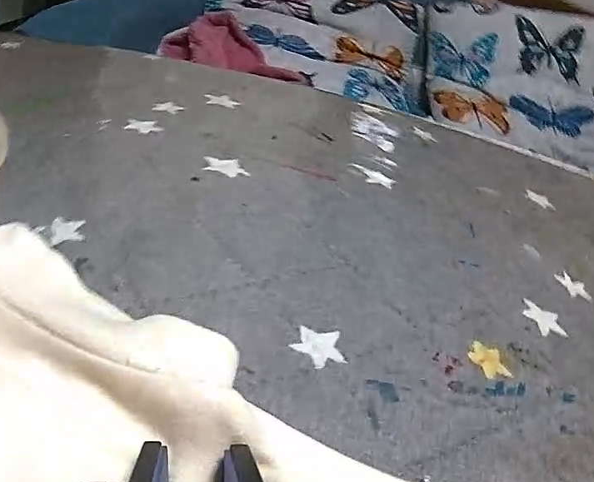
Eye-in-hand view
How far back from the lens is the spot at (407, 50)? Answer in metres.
1.7 metres.
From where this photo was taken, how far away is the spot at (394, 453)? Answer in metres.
0.2 metres.
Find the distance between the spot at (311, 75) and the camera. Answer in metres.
1.6 metres.
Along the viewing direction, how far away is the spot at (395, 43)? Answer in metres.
1.7 metres.
